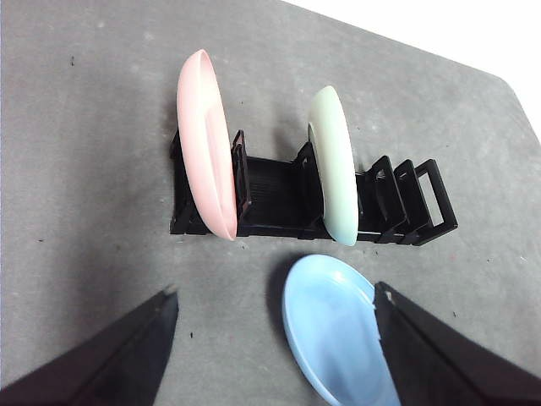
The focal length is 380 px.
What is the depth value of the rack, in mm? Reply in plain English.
Depth: 530 millimeters.
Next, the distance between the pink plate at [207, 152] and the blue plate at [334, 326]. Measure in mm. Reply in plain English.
I get 289 millimeters.
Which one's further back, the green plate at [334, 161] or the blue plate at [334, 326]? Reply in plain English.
I'd go with the blue plate.
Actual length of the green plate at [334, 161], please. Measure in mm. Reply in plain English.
About 180 millimeters, I think.
